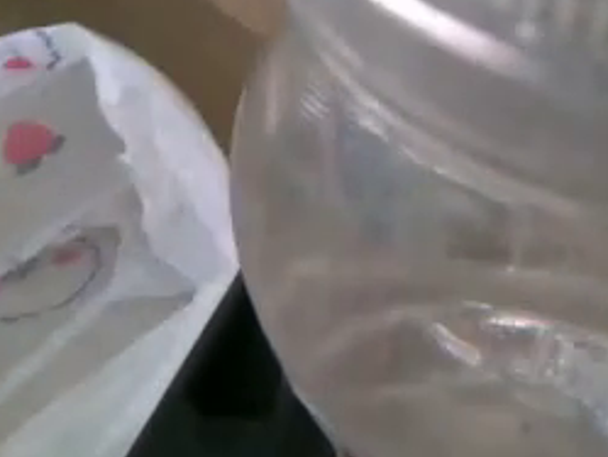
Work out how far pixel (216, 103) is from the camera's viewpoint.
It's 62.4 centimeters away.
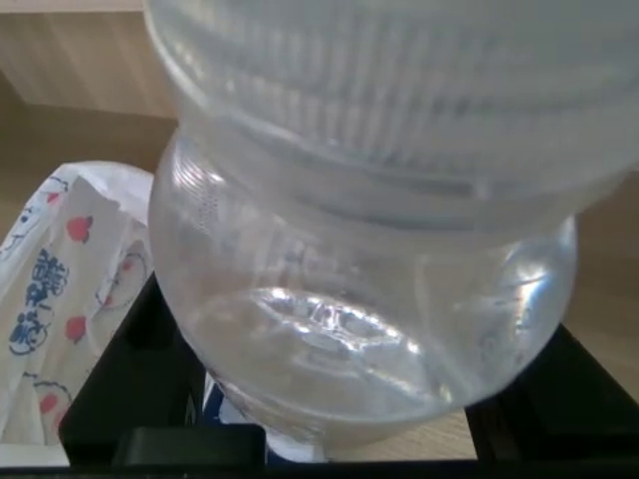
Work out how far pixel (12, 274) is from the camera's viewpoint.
It's 37.6 centimeters away.
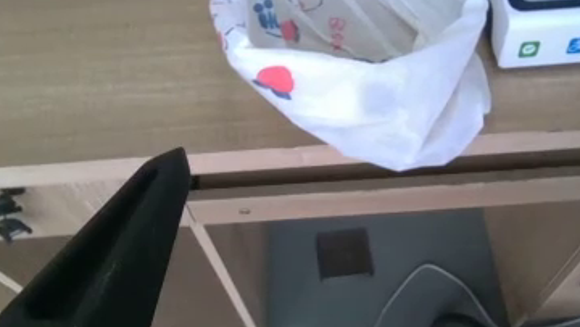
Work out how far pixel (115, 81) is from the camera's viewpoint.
It's 51.1 centimeters away.
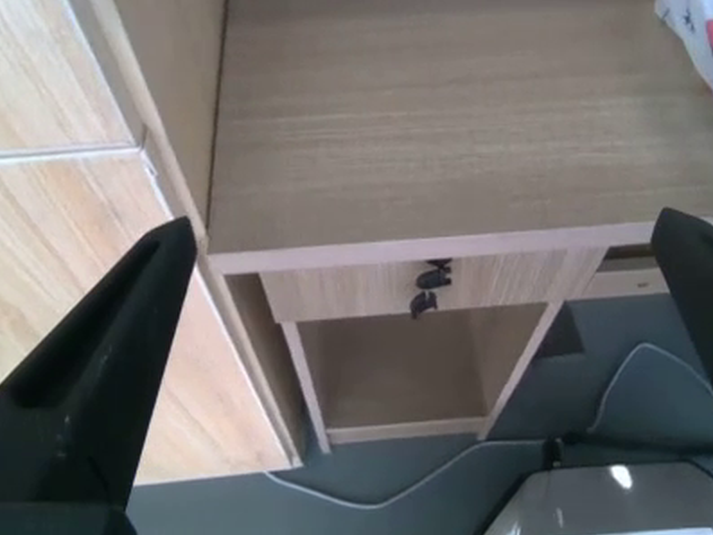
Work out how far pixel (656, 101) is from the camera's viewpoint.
It's 50.7 centimeters away.
